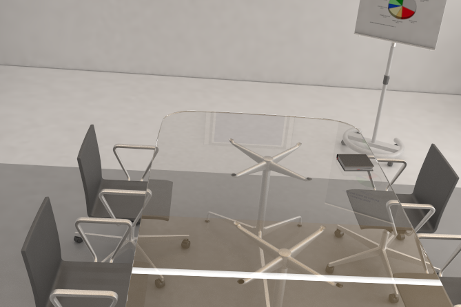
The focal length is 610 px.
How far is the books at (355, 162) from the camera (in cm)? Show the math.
Endpoints: (338, 162), (372, 162)
True size: about 20.2 cm
Size in pixels = 372 - 338 = 34 px
Depth = focal length * true size / size in pixels = 610 * 20.2 / 34 = 362.4 cm
